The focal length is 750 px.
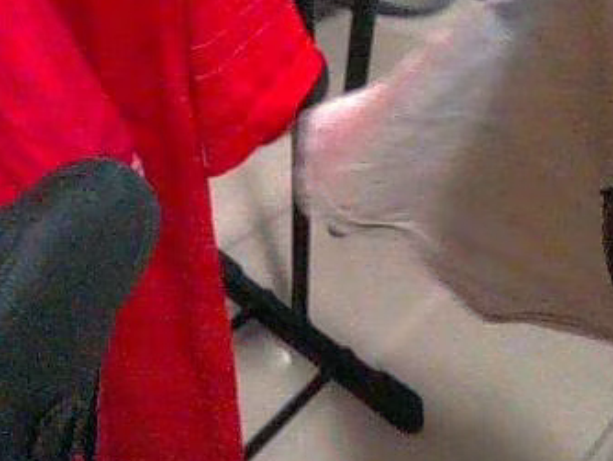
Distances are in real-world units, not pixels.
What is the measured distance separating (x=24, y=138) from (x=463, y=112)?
19.0 cm

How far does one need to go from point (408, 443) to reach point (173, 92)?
0.669 meters

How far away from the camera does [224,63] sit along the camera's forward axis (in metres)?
0.366

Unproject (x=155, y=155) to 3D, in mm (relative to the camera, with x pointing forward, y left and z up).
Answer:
(403, 82, 41)

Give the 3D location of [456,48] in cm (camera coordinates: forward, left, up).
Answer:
(32.4, -6.6, 8.0)

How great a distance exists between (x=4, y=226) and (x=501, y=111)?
283 millimetres

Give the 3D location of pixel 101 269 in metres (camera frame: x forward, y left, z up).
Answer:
(0.083, 0.023, -0.004)

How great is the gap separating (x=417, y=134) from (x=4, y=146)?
186 millimetres

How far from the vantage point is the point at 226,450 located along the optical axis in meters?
0.622

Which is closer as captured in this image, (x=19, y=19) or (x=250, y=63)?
(x=19, y=19)

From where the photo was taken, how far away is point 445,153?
358 mm

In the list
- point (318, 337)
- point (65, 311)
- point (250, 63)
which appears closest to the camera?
point (65, 311)

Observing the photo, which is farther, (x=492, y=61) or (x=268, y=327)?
(x=268, y=327)

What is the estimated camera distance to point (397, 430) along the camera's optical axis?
0.935 metres

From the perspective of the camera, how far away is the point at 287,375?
0.984 meters

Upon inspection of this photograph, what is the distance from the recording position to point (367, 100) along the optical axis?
14.74 inches

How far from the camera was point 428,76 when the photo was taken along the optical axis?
1.120 feet

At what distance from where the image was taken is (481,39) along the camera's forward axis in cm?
31.3

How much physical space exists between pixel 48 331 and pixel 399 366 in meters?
0.945

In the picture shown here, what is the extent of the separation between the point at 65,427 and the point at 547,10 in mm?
265

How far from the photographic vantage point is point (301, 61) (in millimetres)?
389

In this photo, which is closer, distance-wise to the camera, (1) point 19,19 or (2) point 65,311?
(2) point 65,311

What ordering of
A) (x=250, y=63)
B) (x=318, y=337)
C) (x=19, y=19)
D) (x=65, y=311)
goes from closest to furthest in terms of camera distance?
(x=65, y=311)
(x=19, y=19)
(x=250, y=63)
(x=318, y=337)
